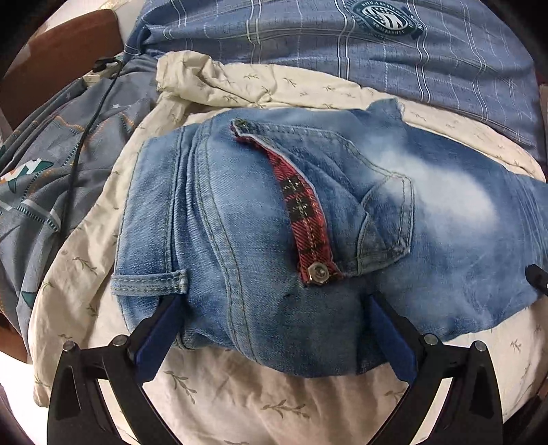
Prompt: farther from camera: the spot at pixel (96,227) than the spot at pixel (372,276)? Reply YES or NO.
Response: YES

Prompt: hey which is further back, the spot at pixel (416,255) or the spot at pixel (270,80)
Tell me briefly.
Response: I'd go with the spot at pixel (270,80).

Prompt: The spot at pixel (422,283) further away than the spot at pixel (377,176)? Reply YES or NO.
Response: NO

